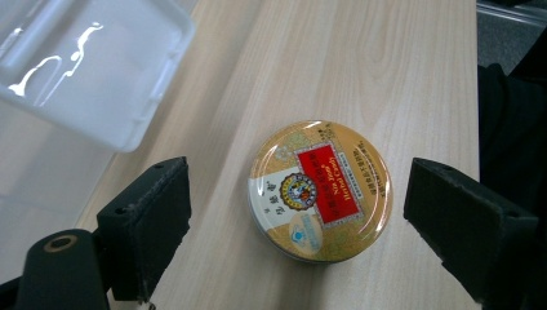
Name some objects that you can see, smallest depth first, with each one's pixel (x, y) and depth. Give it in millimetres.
white plastic tray: [101, 70], 102 mm
round gold tin: [319, 191], 133 mm

